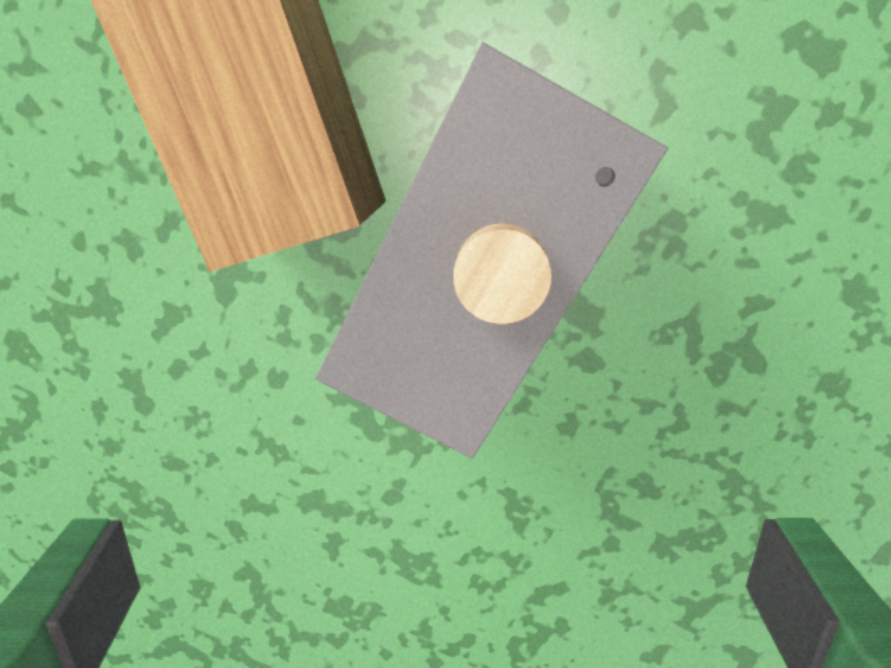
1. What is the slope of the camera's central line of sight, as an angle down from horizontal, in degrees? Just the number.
69
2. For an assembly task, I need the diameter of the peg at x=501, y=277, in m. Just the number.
0.024
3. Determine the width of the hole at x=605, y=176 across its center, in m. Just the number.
0.005
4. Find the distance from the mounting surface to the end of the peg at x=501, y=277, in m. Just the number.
0.008
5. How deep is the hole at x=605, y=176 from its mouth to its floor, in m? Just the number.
0.005
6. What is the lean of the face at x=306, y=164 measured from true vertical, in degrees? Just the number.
90
